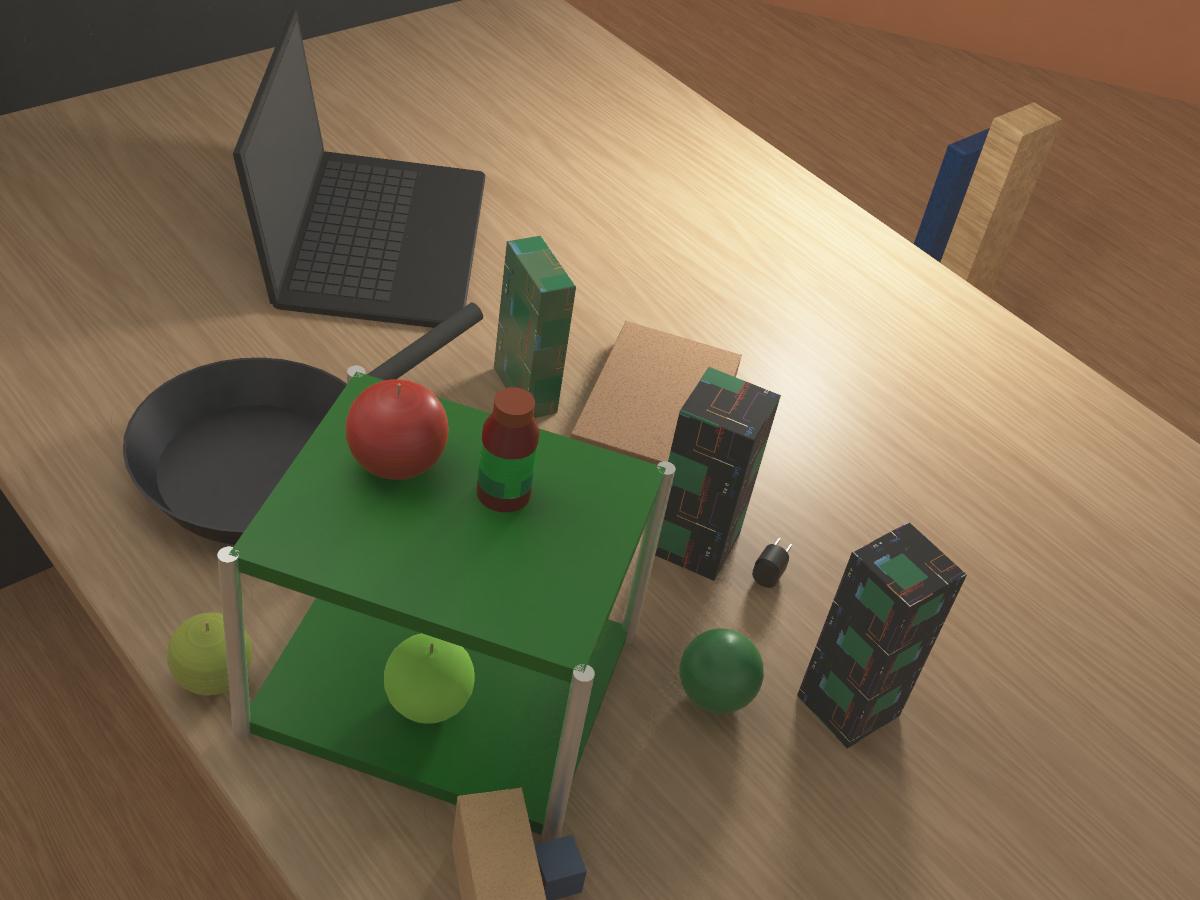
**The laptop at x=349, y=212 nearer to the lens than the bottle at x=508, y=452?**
no

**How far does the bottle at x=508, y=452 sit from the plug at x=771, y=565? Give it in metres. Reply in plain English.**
A straight line from the plug at x=771, y=565 to the bottle at x=508, y=452 would be 0.39 m long.

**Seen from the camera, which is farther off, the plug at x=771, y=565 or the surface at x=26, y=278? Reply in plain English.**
Comparing the plug at x=771, y=565 with the surface at x=26, y=278, the object at greater depth is the surface at x=26, y=278.

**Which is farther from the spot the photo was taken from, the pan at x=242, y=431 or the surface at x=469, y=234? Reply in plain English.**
Looking at the pan at x=242, y=431 and the surface at x=469, y=234, the one further back is the surface at x=469, y=234.

